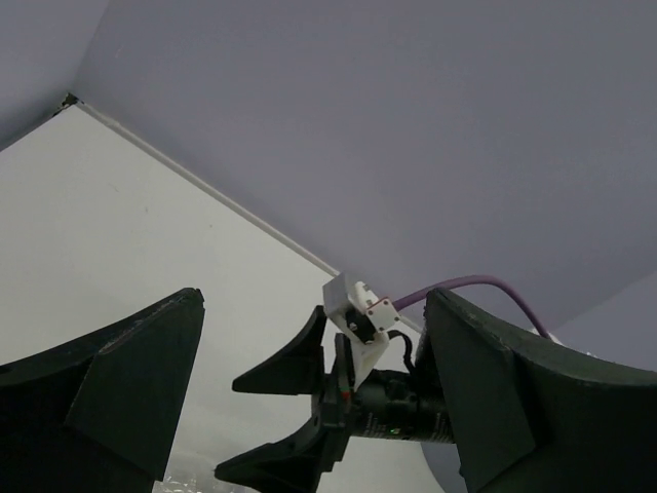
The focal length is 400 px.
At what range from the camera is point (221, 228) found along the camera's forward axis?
2.391ft

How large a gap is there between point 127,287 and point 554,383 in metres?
0.541

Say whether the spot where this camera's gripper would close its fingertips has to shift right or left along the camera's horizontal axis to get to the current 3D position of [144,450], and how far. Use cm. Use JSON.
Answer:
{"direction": "left", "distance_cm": 4.3}

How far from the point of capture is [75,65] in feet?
2.125

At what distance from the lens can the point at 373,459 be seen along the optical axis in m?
0.625

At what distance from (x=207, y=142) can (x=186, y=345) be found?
69.1cm

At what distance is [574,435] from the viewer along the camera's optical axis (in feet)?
0.199

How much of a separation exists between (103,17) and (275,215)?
17.38 inches

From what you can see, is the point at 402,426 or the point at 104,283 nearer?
the point at 402,426

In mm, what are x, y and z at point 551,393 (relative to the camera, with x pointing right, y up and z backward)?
(37, -24, -66)

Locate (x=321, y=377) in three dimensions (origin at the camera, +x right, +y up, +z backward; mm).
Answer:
(-9, -116, -371)

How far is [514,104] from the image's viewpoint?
0.701 m

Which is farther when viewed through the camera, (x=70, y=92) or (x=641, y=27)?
(x=70, y=92)

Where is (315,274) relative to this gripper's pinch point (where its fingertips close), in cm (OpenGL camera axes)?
(-2.8, -3.1, -70.3)

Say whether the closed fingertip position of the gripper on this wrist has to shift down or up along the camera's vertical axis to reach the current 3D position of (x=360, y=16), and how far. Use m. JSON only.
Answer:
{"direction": "up", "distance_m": 0.383}

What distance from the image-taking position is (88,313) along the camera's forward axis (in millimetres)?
458

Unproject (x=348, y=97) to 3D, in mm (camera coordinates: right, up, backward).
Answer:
(30, 271, -700)

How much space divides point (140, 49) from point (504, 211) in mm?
745

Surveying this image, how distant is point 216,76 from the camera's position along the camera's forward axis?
2.240 feet

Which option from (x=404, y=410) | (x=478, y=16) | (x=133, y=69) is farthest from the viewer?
(x=133, y=69)

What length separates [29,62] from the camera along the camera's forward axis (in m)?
0.507

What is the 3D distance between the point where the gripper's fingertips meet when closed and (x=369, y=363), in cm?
17.0

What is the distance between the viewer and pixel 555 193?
0.809 meters

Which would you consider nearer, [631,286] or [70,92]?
[70,92]

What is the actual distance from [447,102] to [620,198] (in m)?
0.433

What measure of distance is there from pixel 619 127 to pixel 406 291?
53.9cm

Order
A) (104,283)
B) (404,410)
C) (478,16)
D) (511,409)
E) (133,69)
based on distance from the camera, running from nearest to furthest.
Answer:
1. (511,409)
2. (404,410)
3. (104,283)
4. (478,16)
5. (133,69)
